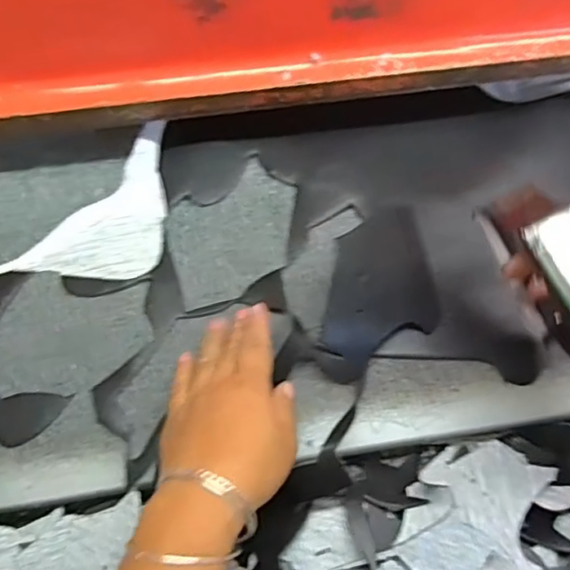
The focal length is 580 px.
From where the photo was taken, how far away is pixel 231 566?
1.288 feet

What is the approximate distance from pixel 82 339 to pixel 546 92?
18.58 inches

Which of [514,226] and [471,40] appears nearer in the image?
[514,226]

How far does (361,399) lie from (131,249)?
0.222 meters

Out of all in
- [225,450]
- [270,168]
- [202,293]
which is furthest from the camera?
[270,168]

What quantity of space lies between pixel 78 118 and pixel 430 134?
0.988 ft

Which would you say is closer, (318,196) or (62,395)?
(62,395)

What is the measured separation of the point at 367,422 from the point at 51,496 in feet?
0.753

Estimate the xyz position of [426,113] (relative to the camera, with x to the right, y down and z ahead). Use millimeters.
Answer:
(137, -160, 555)

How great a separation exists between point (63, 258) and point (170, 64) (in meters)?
0.176

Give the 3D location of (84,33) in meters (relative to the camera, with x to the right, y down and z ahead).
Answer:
(-0.144, -0.182, 0.457)

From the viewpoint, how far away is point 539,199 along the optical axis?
0.348 metres

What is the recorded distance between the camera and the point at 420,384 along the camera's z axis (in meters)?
0.438

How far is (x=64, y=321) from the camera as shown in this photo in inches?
18.56

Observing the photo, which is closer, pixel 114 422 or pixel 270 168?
pixel 114 422

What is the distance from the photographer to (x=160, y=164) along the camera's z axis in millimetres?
517

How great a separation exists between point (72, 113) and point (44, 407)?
22.5cm

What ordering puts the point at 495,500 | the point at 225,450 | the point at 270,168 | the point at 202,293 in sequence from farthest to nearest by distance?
the point at 270,168 → the point at 202,293 → the point at 495,500 → the point at 225,450

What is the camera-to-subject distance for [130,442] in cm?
42.8

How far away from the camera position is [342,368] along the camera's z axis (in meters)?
0.431

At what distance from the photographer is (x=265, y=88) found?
0.478m

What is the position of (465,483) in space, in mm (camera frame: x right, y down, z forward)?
(134, 147, 410)

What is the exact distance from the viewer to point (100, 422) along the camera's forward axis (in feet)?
1.432
